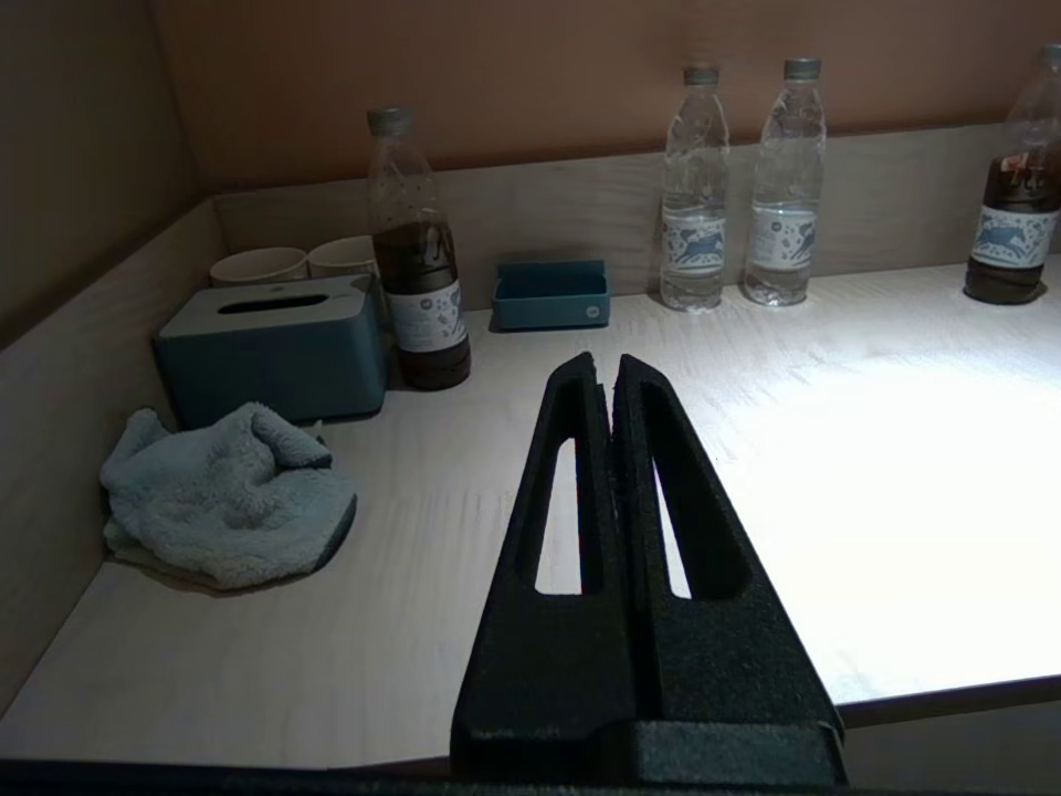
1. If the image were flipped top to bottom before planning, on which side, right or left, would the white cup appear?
Left
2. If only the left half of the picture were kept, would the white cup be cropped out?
No
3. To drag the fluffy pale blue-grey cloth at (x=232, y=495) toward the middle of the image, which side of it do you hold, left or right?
Right
